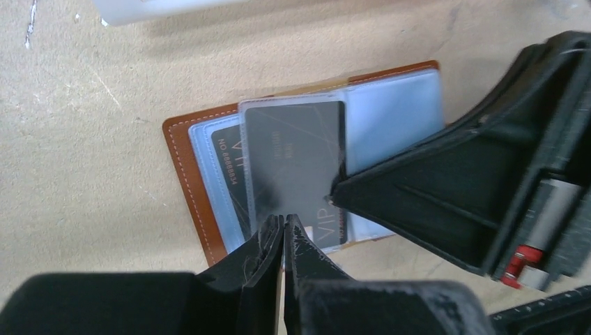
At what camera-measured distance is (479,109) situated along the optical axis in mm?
141

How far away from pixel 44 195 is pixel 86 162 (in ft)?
0.08

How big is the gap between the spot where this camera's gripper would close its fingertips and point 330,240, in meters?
0.05

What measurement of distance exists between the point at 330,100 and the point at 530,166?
95 mm

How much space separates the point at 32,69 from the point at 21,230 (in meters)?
0.08

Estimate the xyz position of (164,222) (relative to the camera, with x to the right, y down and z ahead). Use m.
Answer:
(-0.073, 0.028, 0.160)

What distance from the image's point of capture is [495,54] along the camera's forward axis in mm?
194

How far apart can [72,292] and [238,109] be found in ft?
0.43

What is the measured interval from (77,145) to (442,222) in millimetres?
179

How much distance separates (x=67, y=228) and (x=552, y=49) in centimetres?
22.7

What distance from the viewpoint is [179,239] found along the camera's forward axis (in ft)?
0.54

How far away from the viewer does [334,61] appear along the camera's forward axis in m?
0.17

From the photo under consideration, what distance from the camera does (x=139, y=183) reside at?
152 millimetres

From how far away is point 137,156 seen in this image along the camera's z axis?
14.9 cm

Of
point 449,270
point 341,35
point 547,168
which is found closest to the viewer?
point 547,168

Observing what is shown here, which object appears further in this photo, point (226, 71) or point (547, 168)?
point (226, 71)

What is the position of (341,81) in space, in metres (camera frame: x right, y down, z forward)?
(0.024, -0.050, 0.169)

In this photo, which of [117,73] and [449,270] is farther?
[449,270]

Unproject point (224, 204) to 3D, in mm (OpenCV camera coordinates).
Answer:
(-41, 18, 164)

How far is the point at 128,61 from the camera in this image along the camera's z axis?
0.14 meters

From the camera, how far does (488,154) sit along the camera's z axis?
0.428 ft

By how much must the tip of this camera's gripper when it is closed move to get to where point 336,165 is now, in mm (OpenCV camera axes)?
(29, -28, 22)

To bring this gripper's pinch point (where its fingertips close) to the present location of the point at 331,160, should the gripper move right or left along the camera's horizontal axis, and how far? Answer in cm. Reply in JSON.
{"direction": "right", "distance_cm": 2.5}

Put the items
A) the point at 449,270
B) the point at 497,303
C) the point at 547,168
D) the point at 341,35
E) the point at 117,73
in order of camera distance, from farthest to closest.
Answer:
1. the point at 497,303
2. the point at 449,270
3. the point at 341,35
4. the point at 117,73
5. the point at 547,168

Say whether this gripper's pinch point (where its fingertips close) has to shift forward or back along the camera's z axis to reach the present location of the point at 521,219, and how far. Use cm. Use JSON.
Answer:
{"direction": "back", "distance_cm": 2.9}

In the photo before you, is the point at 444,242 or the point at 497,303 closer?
the point at 444,242

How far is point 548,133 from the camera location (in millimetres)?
111
